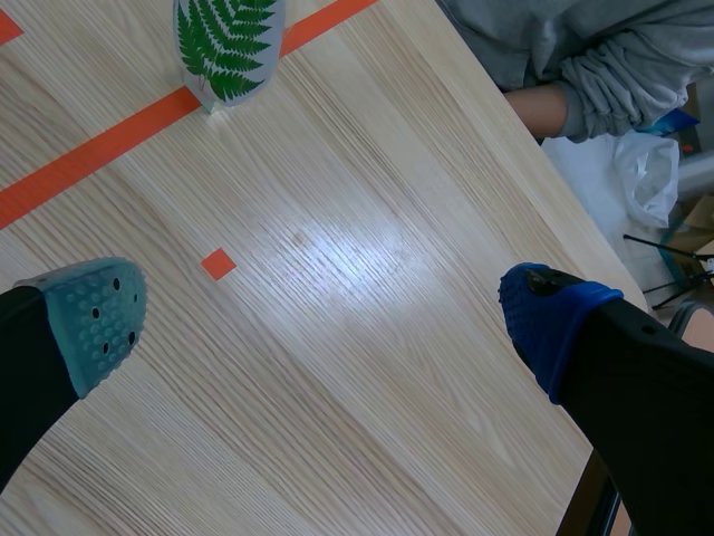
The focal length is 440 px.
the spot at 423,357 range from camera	415 mm
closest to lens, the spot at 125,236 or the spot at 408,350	The spot at 125,236
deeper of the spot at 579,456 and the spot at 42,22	The spot at 579,456
